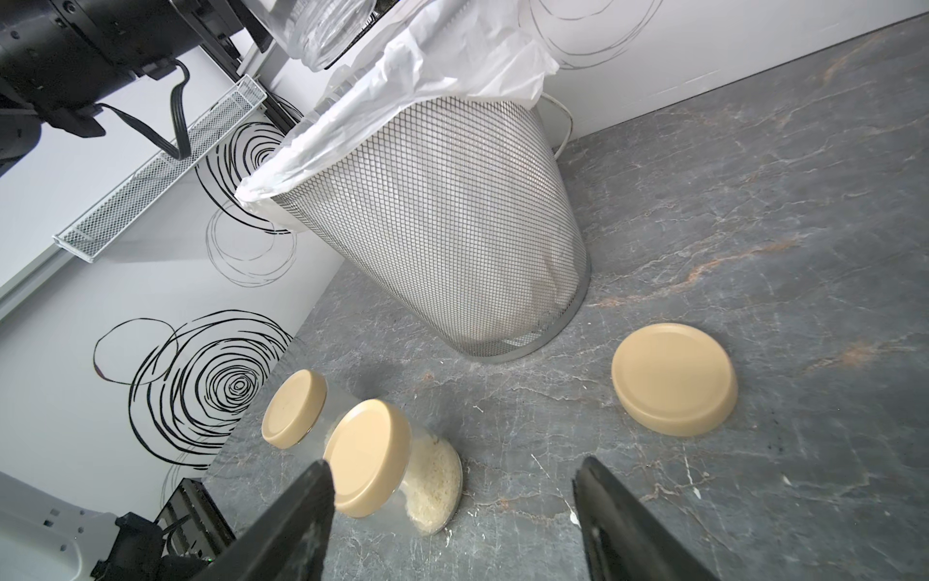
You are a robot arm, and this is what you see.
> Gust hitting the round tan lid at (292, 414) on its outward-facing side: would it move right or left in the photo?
Right.
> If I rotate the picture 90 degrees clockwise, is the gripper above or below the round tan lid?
Below.
